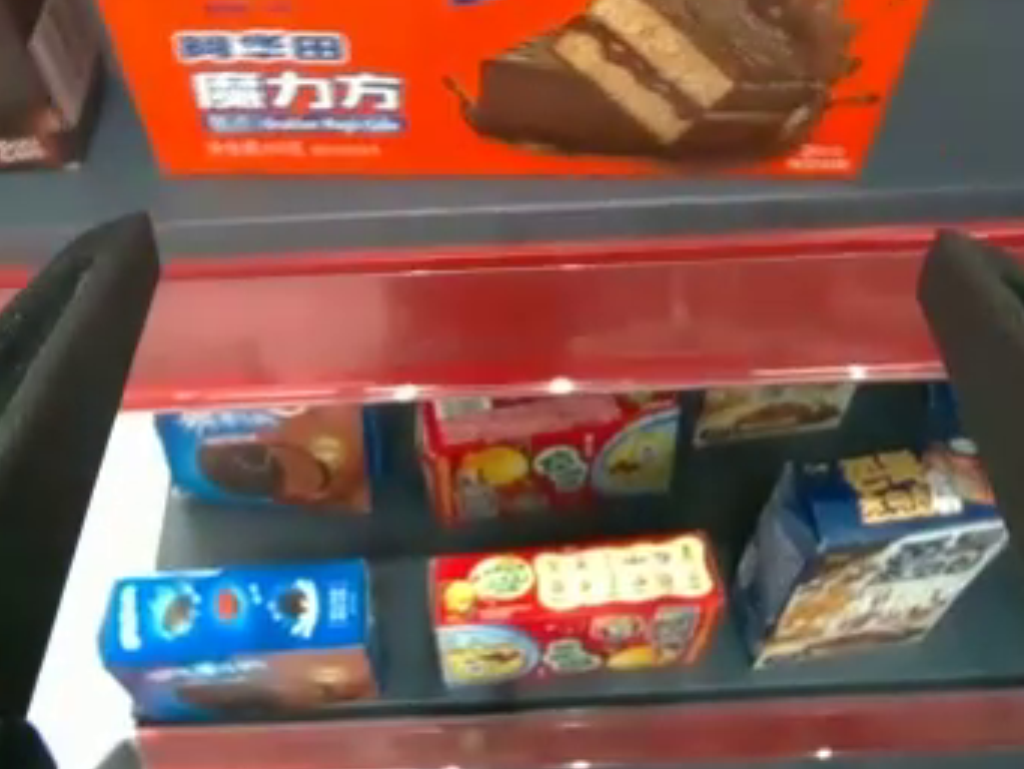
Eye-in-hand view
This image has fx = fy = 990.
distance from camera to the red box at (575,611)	48.4cm
